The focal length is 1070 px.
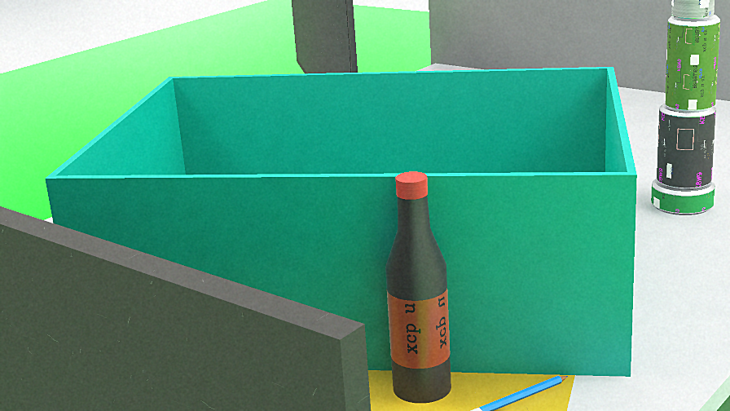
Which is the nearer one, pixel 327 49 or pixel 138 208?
pixel 138 208

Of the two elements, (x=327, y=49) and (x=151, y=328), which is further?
(x=327, y=49)

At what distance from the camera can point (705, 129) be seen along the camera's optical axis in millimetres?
1433

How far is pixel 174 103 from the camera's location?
4.863ft

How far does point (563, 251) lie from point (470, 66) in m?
1.271

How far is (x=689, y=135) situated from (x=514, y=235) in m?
0.487

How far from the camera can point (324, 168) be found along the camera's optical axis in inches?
58.64

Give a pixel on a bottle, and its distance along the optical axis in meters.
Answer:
(417, 299), 1.034 meters

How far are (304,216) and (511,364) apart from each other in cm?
26.5

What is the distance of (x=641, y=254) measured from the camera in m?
1.367

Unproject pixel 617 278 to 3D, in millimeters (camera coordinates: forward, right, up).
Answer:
(1059, 250, -72)

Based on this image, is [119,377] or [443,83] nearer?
[119,377]

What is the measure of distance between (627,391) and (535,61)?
120.5 centimetres

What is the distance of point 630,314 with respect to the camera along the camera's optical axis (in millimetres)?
1072

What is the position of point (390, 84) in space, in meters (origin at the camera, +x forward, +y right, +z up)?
(1.429, 0.034, 0.161)

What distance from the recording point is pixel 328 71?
1.739 meters

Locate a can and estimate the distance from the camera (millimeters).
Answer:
(685,148), 1442 millimeters

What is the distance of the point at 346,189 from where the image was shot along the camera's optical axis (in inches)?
42.09

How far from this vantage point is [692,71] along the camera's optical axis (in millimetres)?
1402
